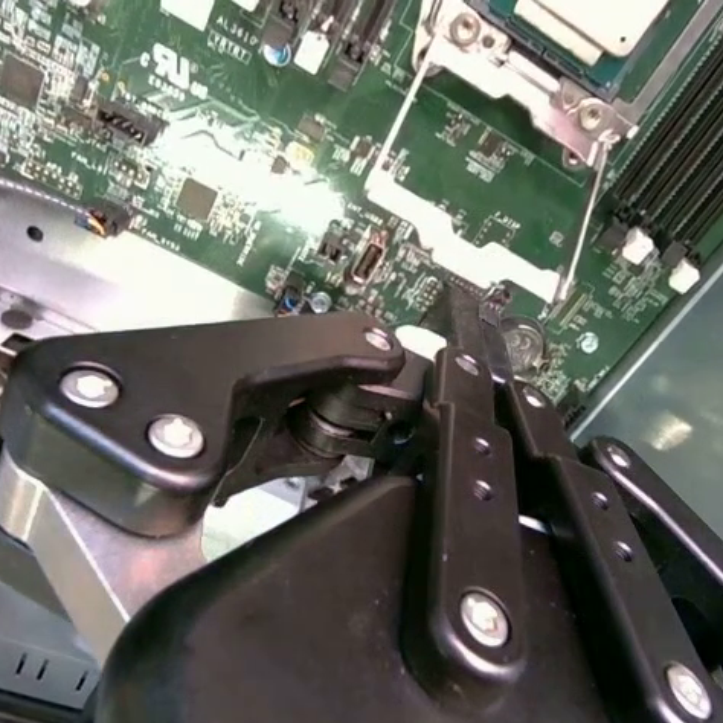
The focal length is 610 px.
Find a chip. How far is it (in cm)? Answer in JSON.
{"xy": [20, 83], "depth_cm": 17.9}
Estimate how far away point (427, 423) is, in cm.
10.2
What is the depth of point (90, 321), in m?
0.234
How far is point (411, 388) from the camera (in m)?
0.116
